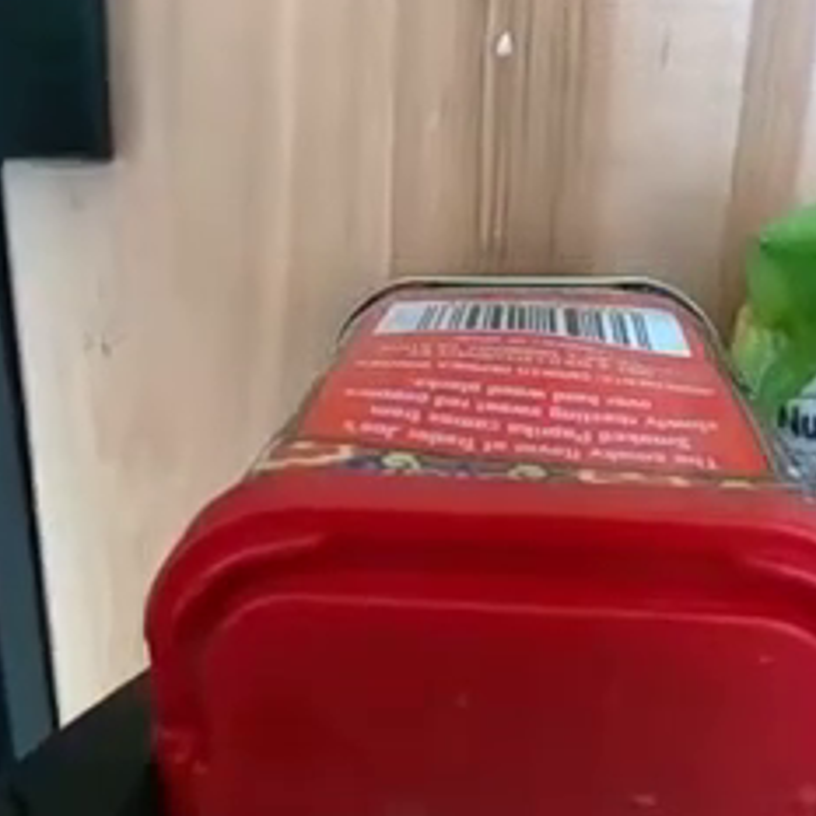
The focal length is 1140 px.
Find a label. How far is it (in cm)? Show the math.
Position in the image: (502, 386)
Edge pixels: (320, 385), (733, 385)
Apparent size = 733 - 320 = 413 px
True size ≈ 3.5 cm
Distance = focal length × true size / apparent size = 1140 × 3.5 / 413 = 9.7 cm
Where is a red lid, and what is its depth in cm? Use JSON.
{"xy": [534, 695], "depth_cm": 6.8}
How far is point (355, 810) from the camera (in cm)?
7.3
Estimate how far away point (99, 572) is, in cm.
17.3
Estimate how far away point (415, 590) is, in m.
0.068
